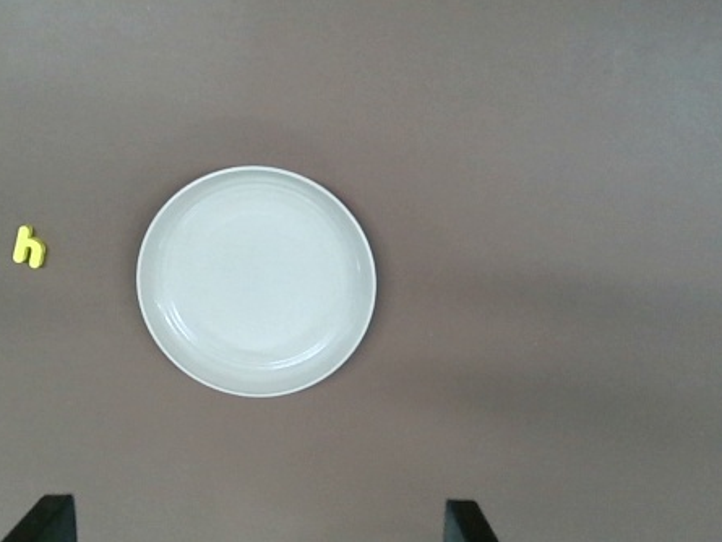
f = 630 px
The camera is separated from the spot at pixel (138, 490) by 0.585 m.
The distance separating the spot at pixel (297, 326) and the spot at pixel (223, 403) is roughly 0.103 m.
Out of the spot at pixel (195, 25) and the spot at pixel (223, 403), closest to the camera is the spot at pixel (195, 25).
